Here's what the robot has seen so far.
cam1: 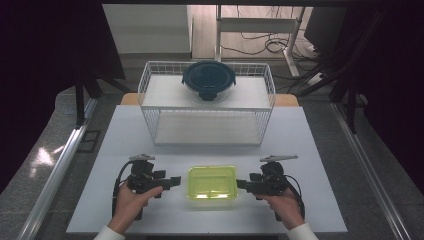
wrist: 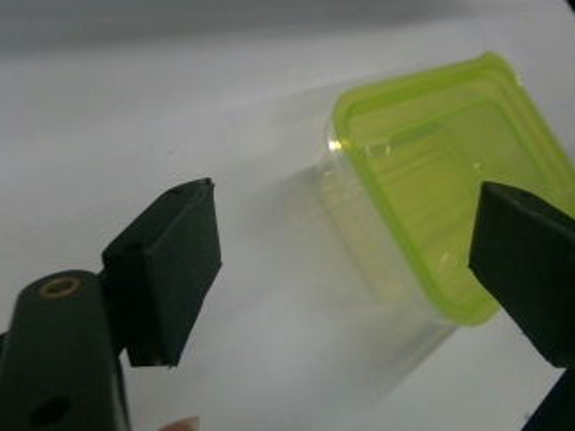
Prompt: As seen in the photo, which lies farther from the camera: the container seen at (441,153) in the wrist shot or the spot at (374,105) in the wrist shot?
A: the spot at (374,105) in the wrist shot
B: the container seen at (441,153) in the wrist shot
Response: B

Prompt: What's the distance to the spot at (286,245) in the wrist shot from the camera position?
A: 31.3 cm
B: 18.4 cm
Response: B

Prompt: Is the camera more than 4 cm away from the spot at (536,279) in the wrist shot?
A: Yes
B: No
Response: A

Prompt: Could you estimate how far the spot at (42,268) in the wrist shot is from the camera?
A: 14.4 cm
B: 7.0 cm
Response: A

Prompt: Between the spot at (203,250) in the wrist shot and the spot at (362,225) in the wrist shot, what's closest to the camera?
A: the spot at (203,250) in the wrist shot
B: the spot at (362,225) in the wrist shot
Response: A

